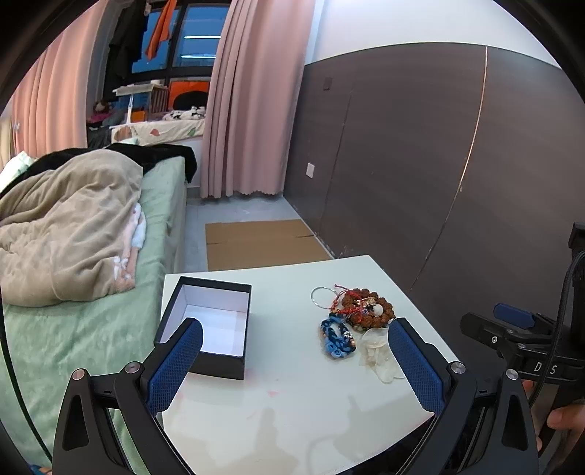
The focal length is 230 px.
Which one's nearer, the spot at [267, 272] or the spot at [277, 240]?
the spot at [267, 272]
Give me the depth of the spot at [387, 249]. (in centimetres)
roughly 88.5 centimetres
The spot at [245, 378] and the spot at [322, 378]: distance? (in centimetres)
roughly 9.8 centimetres
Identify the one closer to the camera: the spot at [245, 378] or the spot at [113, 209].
the spot at [245, 378]
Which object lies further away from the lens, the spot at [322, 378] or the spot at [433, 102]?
the spot at [433, 102]
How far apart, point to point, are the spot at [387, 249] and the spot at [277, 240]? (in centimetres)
roughly 66.4 centimetres
